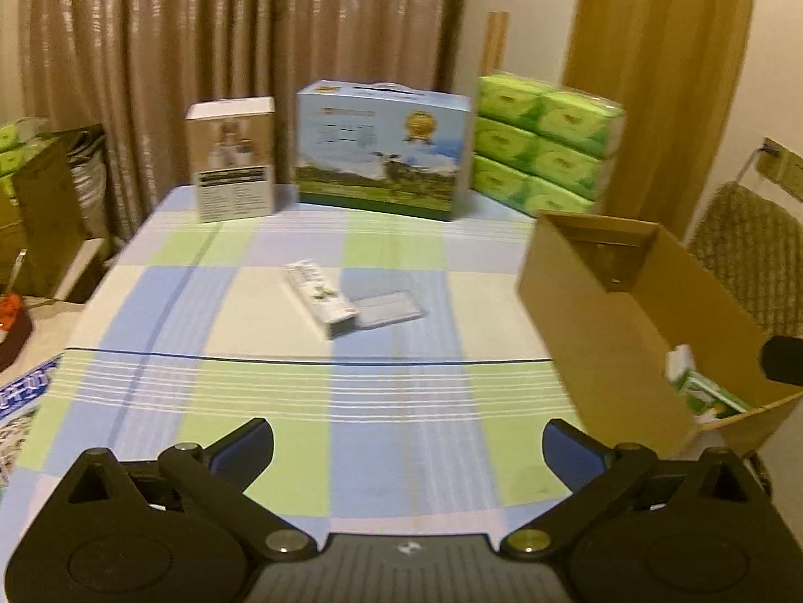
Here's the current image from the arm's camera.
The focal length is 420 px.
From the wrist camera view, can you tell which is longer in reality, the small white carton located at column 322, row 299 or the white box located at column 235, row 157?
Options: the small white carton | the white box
the white box
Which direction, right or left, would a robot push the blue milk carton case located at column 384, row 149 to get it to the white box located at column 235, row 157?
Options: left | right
left
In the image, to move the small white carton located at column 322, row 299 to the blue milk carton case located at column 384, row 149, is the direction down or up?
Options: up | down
up
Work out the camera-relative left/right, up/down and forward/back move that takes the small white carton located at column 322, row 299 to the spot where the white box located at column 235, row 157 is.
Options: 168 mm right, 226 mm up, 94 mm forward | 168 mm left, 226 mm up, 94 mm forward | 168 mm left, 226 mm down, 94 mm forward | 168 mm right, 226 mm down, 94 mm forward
168 mm left, 226 mm up, 94 mm forward
